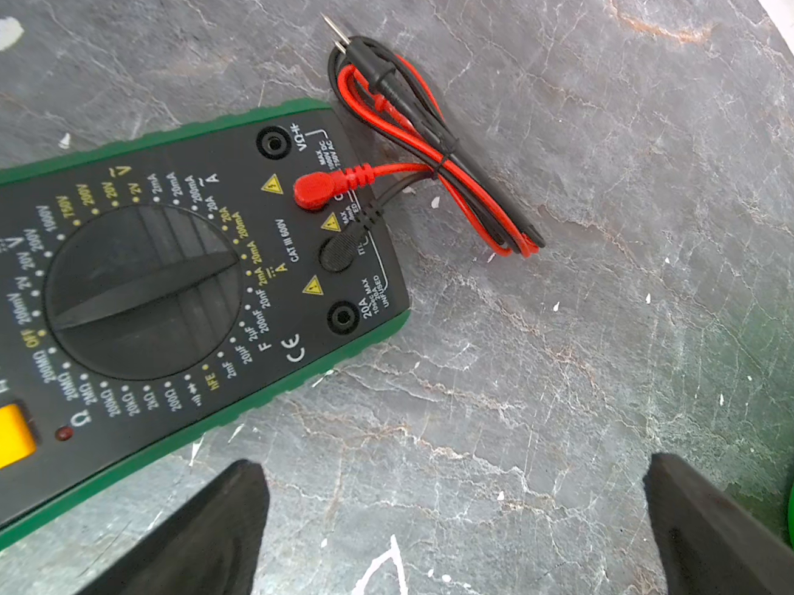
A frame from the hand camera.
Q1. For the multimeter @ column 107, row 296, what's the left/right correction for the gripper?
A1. From here, 0.09 metres left.

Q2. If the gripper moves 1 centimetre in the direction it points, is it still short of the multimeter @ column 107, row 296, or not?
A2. Yep

